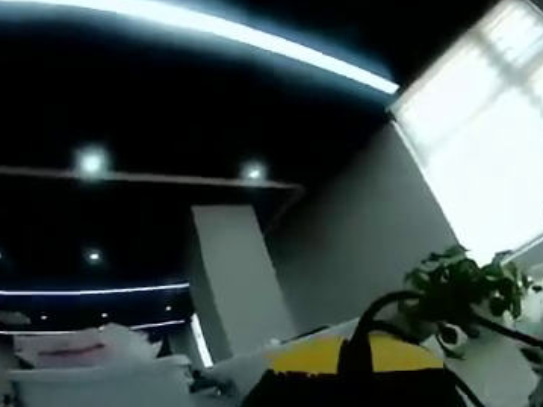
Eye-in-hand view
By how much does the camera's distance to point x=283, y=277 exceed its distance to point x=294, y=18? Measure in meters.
~2.43 m
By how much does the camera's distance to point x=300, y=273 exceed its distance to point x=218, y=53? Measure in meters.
~1.98 m
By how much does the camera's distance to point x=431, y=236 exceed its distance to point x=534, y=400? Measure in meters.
~2.40 m
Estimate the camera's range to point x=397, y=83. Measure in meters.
~2.55 m
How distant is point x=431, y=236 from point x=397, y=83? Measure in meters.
~1.43 m
